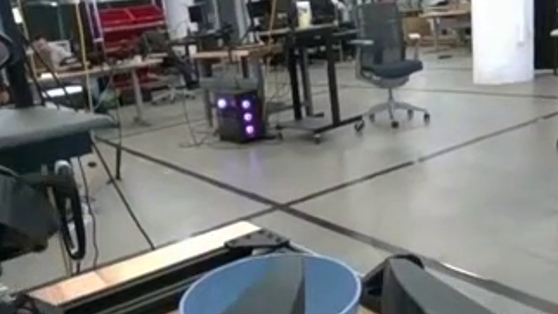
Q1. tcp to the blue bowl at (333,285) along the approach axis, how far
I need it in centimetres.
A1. 33.2 cm or so.

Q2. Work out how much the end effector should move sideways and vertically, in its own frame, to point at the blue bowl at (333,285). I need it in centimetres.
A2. You'd move 2.4 cm right and 19.9 cm down.

